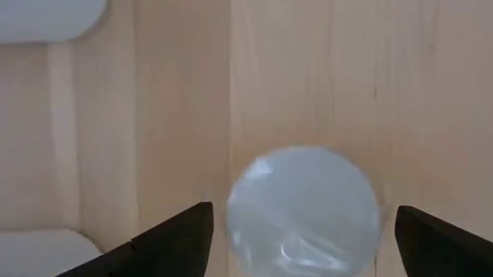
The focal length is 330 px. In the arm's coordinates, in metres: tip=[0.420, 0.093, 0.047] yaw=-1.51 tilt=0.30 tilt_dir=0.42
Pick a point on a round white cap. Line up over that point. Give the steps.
Round white cap: pixel (302, 219)
Spot straight below the gripper: (305, 221)
Offset right in the picture ~ -0.001 m
Offset up in the picture ~ 0.005 m
Picture right, in the arm's axes = (cos(yaw), sin(yaw)) = (cos(-1.51), sin(-1.51)) = (0.061, -0.998)
Picture up, in the arm's axes = (-sin(yaw), cos(yaw)) = (0.998, 0.061)
Move = offset right * picture right + offset up * picture up = -0.001 * (0.061, -0.998) + 0.005 * (0.998, 0.061) = (0.005, 0.001) m
Goal = tip + move = (0.420, 0.093) + (0.005, 0.001) = (0.425, 0.094) m
Length of the move = sqrt(0.005**2 + 0.001**2) = 0.005 m
Lined up before the move (within 0.02 m)? 0.005 < 0.02, so yes
